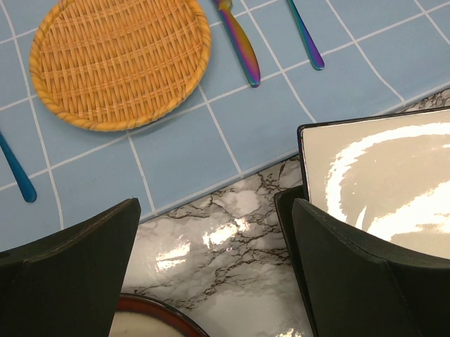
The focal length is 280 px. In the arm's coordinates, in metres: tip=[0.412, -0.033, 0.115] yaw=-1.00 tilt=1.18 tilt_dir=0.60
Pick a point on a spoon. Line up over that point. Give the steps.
Spoon: pixel (25, 186)
Going straight down, the gripper lands at: (227, 226)
Error right in the picture ≈ -0.190 m
Error up in the picture ≈ 0.038 m
Picture right, in the arm's axes = (cos(yaw), sin(yaw)) = (cos(-1.00), sin(-1.00)) = (0.540, -0.841)
Picture up, in the arm's axes = (-sin(yaw), cos(yaw)) = (0.841, 0.540)
Move = error right × picture right + error up × picture up = -0.190 × (0.540, -0.841) + 0.038 × (0.841, 0.540) = (-0.071, 0.180) m
Target = tip + move = (0.412, -0.033) + (-0.071, 0.180) = (0.341, 0.147) m
Length of the move = √((-0.071)² + 0.180²) = 0.193 m
Lined up to begin with (within 0.02 m)? 0.193 ≥ 0.02, so no
